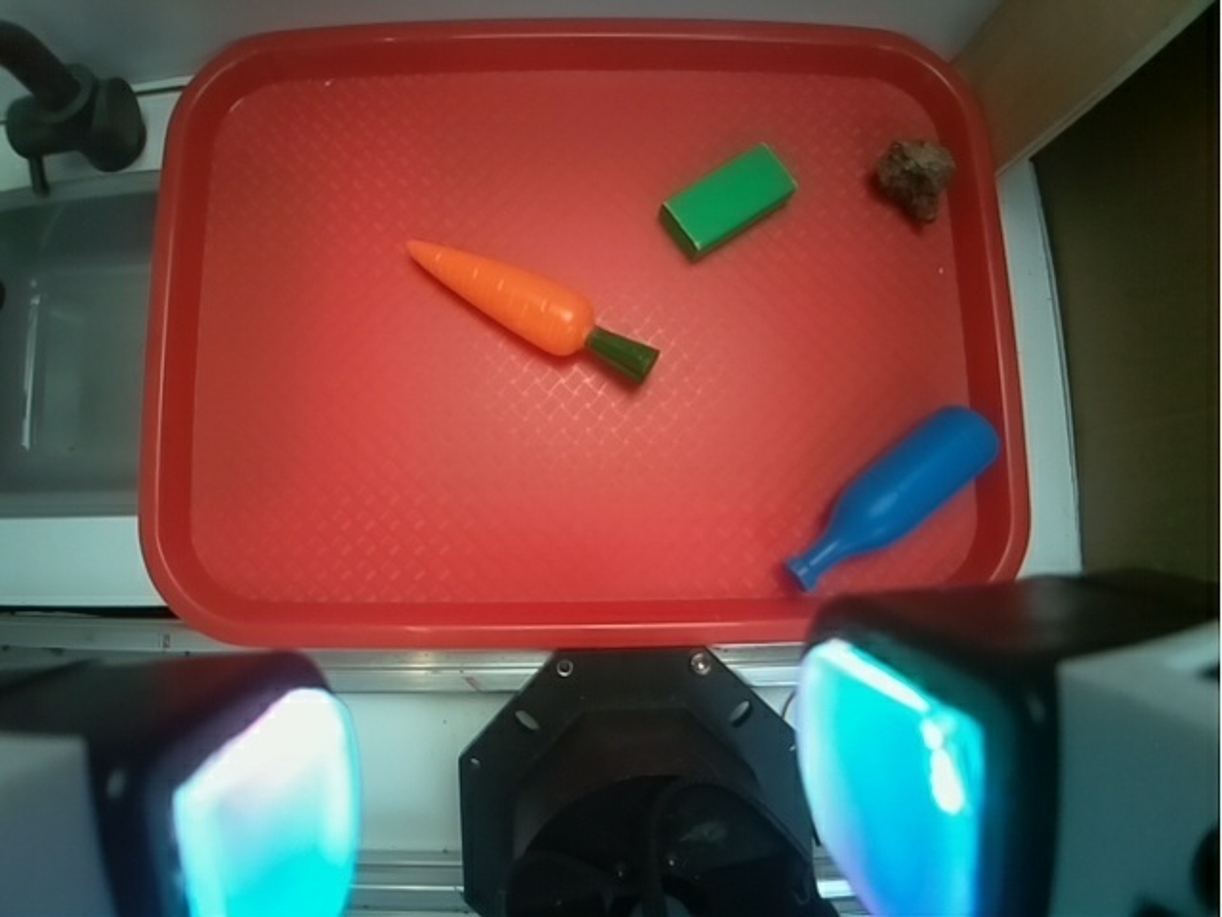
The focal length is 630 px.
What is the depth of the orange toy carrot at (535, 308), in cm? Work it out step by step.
Real size ~ 13.1 cm
Edge pixels: (407, 244), (653, 367)
Size in the image = sqrt((653 - 407)**2 + (367 - 244)**2) = 275 px
Distance = focal length * real size / size in the image = 630 * 13.1 / 275 = 30.0 cm
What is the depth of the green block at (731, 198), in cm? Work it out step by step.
Real size ~ 6.4 cm
Edge pixels: (674, 235), (783, 165)
Size in the image = sqrt((783 - 674)**2 + (235 - 165)**2) = 130 px
Distance = focal length * real size / size in the image = 630 * 6.4 / 130 = 31.0 cm
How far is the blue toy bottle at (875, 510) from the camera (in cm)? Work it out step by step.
Real size ~ 10.9 cm
Edge pixels: (793, 578), (985, 421)
Size in the image = sqrt((985 - 793)**2 + (578 - 421)**2) = 248 px
Distance = focal length * real size / size in the image = 630 * 10.9 / 248 = 27.7 cm
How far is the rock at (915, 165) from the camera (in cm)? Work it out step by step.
Real size ~ 3.4 cm
Edge pixels: (900, 209), (924, 139)
Size in the image = sqrt((924 - 900)**2 + (209 - 139)**2) = 74 px
Distance = focal length * real size / size in the image = 630 * 3.4 / 74 = 28.9 cm
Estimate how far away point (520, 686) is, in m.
0.290
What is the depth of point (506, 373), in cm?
30.0
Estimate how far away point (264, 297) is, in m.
0.301
